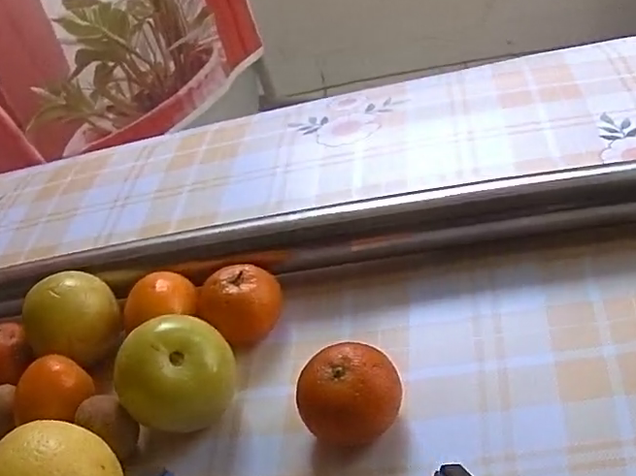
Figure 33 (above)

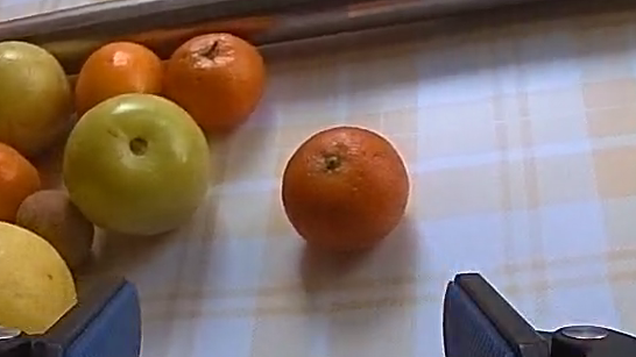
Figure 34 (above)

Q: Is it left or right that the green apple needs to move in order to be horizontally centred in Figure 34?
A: Right.
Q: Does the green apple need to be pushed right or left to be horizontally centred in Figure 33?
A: Right.
